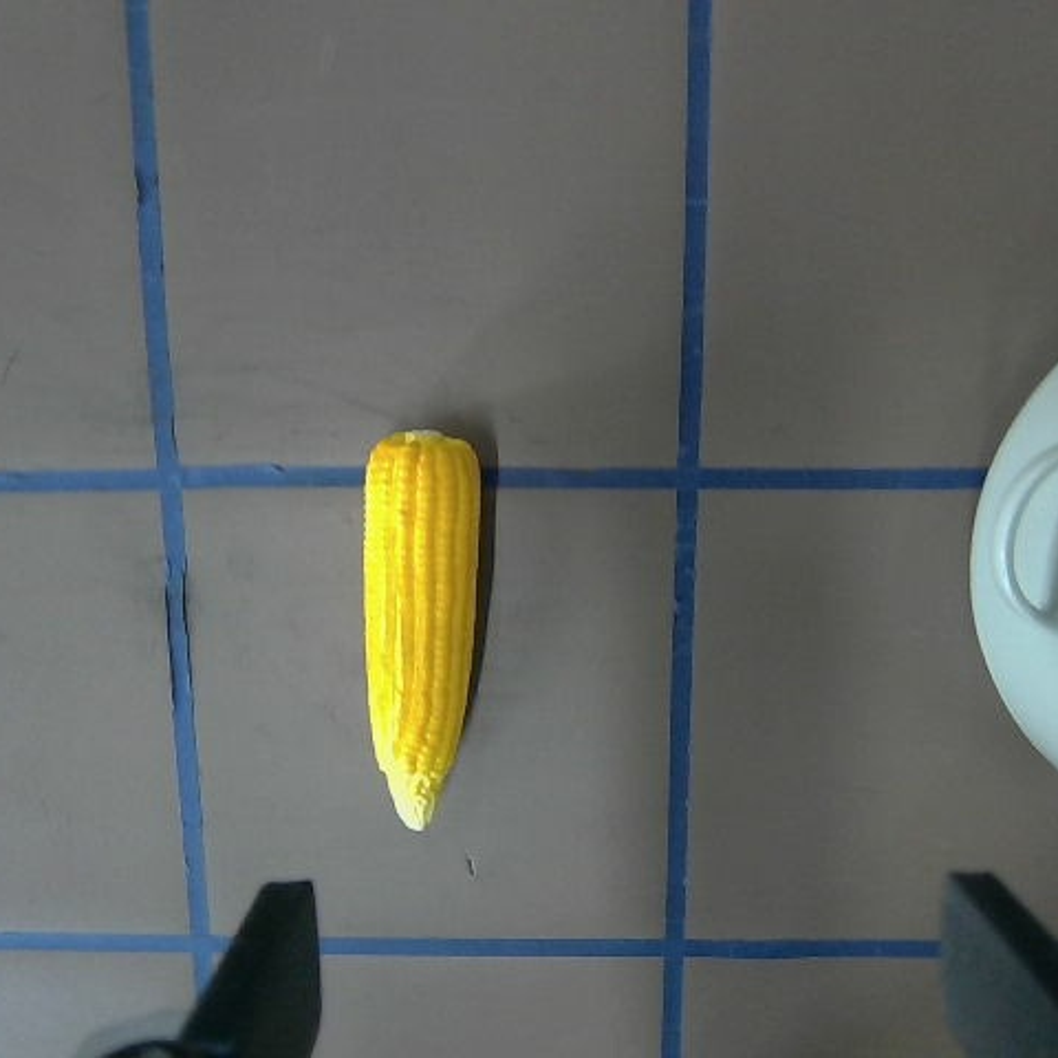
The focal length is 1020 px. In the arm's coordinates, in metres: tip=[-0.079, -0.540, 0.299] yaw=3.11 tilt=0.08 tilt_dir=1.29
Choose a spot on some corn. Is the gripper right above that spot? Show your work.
Corn: at (419, 479)
Spot straight below the gripper: (582, 528)
Offset right in the picture ≈ -0.068 m
Offset up in the picture ≈ 0.030 m
Picture right, in the arm's axes = (cos(yaw), sin(yaw)) = (cos(3.11), sin(3.11)) = (-1.000, 0.032)
Picture up, in the arm's axes = (-sin(yaw), cos(yaw)) = (-0.032, -1.000)
Move = offset right · picture right + offset up · picture up = -0.068 · (-1.000, 0.032) + 0.030 · (-0.032, -1.000) = (0.067, -0.032) m
Goal = tip + move = (-0.079, -0.540) + (0.067, -0.032) = (-0.012, -0.572) m
Length of the move = √(0.067² + (-0.032)²) = 0.074 m
Lined up (within 0.02 m)? 0.074 ≥ 0.02, so no
